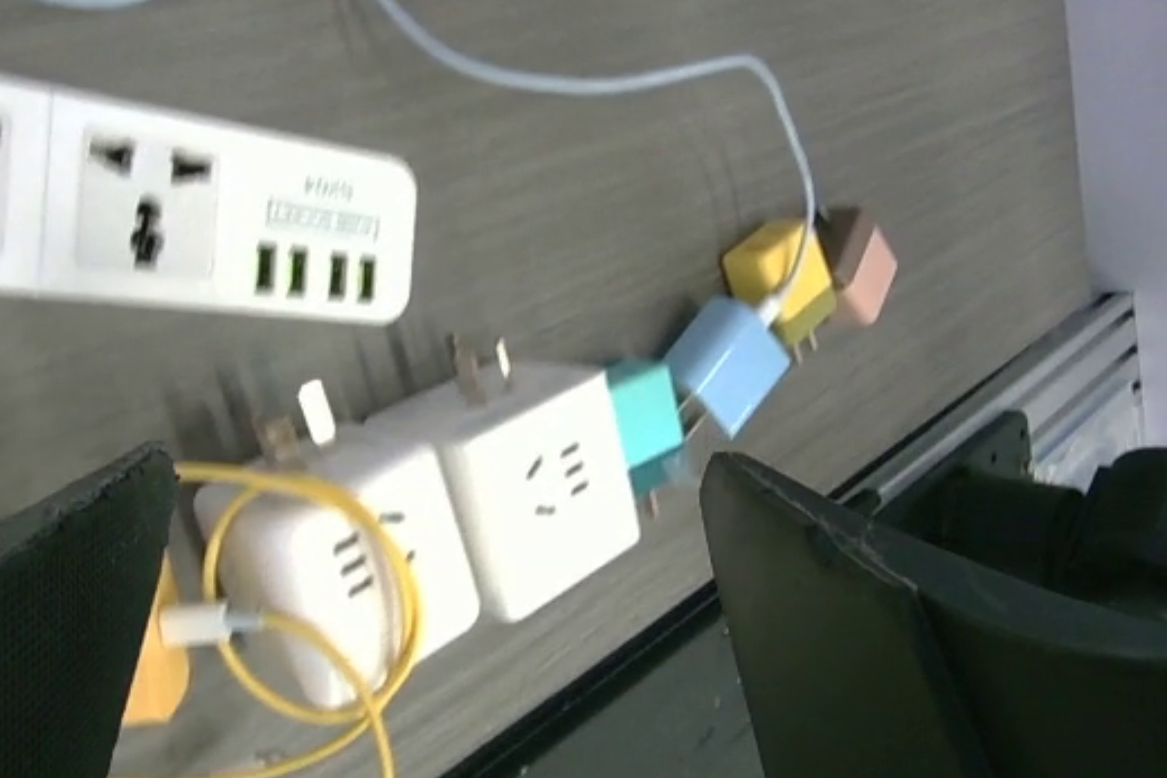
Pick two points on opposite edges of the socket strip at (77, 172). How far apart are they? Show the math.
Actual span ~ 4.9 cm
Endpoints: (68, 296), (84, 92)
Span in the image = sqrt((84 - 68)**2 + (296 - 92)**2) = 205 px
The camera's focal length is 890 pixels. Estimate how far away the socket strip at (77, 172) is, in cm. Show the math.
Distance = focal length * actual span / span in the image = 890 * 4.9 / 205 = 21.3 cm
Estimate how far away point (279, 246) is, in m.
0.24
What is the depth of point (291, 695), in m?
0.24
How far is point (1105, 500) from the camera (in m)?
0.42
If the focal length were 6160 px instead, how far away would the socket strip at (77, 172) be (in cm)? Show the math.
Distance = focal length * actual span / span in the image = 6160 * 4.9 / 205 = 147.2 cm
